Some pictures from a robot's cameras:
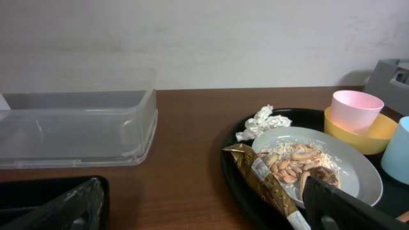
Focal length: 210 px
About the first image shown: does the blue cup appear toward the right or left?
right

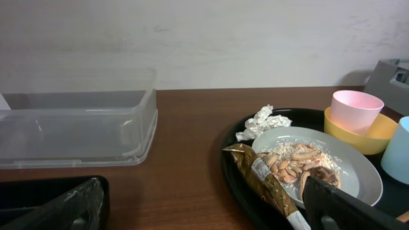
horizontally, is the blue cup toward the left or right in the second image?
right

